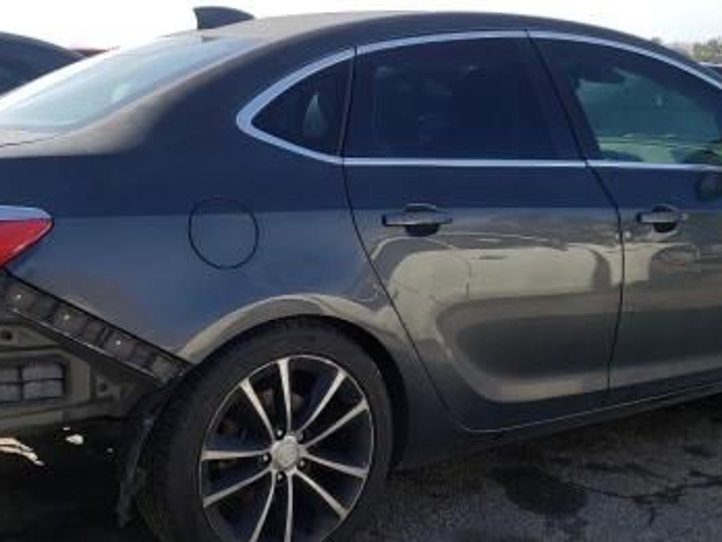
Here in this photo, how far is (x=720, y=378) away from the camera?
438 cm

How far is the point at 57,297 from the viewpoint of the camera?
278 cm

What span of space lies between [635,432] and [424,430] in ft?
5.11

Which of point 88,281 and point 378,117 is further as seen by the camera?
point 378,117

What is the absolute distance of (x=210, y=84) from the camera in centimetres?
319

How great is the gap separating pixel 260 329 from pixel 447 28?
4.23 feet

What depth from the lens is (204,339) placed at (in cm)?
296

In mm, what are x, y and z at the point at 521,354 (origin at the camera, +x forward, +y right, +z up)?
(3667, 538, -278)

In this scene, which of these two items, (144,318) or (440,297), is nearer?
(144,318)

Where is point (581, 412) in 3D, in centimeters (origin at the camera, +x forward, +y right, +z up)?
(393, 79, -51)

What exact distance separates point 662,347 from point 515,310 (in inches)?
31.5

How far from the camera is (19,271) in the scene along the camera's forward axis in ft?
8.97

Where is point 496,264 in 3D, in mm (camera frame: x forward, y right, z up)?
(3532, 437, 20)

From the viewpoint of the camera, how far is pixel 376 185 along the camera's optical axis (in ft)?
10.9

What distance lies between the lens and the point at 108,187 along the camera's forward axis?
9.46ft

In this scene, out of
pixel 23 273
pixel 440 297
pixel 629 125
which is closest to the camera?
pixel 23 273

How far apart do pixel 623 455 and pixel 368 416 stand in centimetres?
153

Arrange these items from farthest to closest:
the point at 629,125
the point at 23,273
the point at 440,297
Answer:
the point at 629,125
the point at 440,297
the point at 23,273

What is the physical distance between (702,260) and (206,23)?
6.90 feet

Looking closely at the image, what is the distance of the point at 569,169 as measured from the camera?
3797 mm

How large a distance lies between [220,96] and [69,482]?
1630mm

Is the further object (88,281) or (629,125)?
(629,125)

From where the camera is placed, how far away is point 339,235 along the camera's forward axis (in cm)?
322
